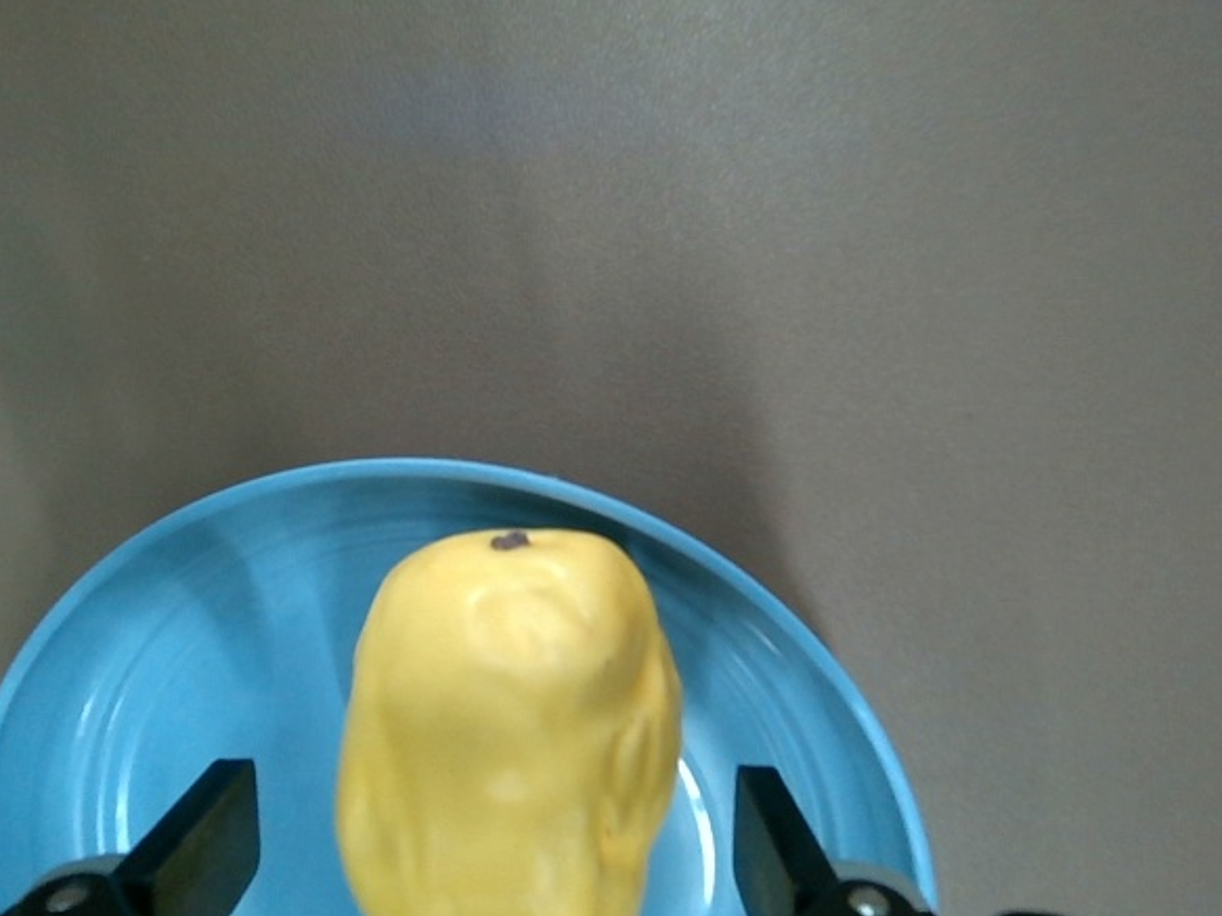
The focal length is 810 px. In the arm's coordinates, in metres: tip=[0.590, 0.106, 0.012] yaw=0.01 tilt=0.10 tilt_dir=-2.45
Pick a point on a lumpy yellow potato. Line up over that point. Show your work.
Lumpy yellow potato: pixel (508, 745)
Spot straight below the gripper: (503, 782)
Offset right in the image ≈ 0.006 m
Offset up in the image ≈ 0.028 m
Image right, in the arm's axes = (cos(yaw), sin(yaw)) = (cos(0.01), sin(0.01)) = (1.000, 0.010)
Image up, in the arm's axes = (-sin(yaw), cos(yaw)) = (-0.010, 1.000)
Move = offset right × image right + offset up × image up = 0.006 × (1.000, 0.010) + 0.028 × (-0.010, 1.000) = (0.006, 0.028) m
Target = tip + move = (0.590, 0.106) + (0.006, 0.028) = (0.596, 0.134) m
Length of the move = √(0.006² + 0.028²) = 0.029 m
Lined up already (within 0.02 m)? 0.029 ≥ 0.02, so no
